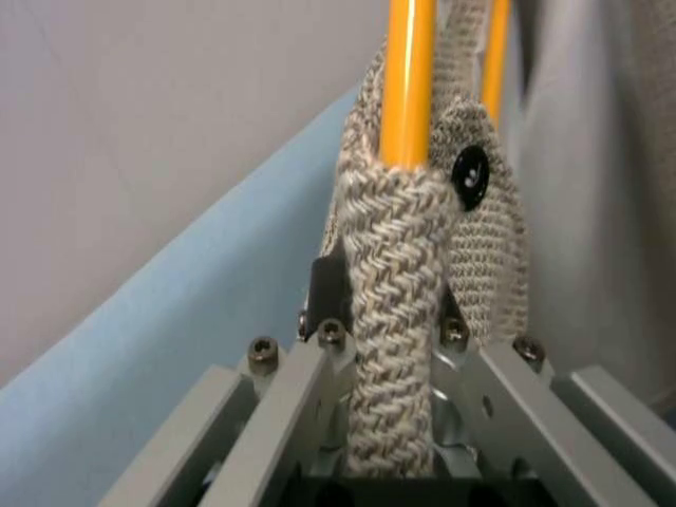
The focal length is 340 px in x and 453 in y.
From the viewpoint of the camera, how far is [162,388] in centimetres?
43.7

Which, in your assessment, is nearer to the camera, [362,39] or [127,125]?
[127,125]

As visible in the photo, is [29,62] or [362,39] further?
[362,39]

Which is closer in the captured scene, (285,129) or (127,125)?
(127,125)

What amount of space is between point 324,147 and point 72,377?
1.364 ft

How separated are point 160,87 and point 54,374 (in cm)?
31.1

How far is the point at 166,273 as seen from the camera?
471mm

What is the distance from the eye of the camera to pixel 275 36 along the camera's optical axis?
22.80 inches

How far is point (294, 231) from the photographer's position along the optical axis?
522 millimetres

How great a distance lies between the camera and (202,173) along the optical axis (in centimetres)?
55.2

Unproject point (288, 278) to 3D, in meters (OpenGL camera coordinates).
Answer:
(-0.070, -0.026, -0.526)

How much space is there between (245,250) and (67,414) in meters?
0.258

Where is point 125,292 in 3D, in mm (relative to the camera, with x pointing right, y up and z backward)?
(-291, -38, -474)

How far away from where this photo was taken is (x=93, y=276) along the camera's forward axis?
47.8 centimetres

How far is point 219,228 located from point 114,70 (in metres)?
0.196

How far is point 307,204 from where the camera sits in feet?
1.739

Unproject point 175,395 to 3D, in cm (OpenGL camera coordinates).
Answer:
(-20.7, -13.7, -44.5)

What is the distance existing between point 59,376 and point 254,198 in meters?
0.297

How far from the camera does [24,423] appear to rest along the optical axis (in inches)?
15.84

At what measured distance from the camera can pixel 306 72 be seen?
641 mm

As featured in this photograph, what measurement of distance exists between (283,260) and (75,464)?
12.27 inches
